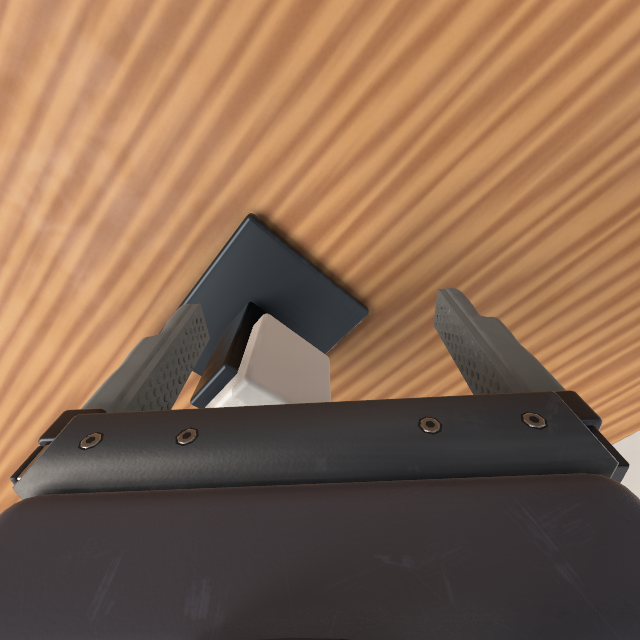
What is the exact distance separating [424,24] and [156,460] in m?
0.269

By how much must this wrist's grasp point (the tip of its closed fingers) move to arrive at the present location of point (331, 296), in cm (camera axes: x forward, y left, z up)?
(12.2, -1.0, 1.7)

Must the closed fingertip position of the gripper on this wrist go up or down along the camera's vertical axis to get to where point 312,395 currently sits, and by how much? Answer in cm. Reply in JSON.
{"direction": "down", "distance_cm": 4.0}

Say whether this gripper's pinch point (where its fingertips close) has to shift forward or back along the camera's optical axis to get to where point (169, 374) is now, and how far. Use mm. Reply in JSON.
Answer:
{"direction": "back", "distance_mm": 37}

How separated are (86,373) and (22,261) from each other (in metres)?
0.120

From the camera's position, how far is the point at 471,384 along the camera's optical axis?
12.3 cm

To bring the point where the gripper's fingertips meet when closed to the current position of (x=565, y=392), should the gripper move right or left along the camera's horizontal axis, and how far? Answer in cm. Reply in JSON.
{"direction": "right", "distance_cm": 6.6}

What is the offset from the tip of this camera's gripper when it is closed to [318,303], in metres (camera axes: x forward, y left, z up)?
(0.125, 0.001, 0.011)

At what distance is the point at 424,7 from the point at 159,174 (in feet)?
0.668

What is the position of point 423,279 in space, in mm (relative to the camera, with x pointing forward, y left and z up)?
(291, -89, 35)

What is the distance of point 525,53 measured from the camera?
214 millimetres

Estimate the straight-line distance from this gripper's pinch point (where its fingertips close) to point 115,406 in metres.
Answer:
0.092

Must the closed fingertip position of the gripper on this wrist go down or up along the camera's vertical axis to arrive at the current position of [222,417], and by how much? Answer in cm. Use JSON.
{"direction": "down", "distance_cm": 2.4}

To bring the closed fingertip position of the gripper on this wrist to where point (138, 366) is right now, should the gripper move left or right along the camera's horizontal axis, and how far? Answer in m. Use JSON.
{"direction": "left", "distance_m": 0.062}

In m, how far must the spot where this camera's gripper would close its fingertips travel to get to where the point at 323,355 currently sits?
0.046

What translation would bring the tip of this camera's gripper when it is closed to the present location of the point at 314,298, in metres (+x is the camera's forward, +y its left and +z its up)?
(0.123, 0.004, 0.016)

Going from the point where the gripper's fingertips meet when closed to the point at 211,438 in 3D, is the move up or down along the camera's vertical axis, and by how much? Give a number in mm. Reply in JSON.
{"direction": "down", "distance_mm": 27}

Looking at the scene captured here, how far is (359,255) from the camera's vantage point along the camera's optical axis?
11.03 inches

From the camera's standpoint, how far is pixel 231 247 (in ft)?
0.869

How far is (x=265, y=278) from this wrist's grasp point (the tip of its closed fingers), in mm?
126
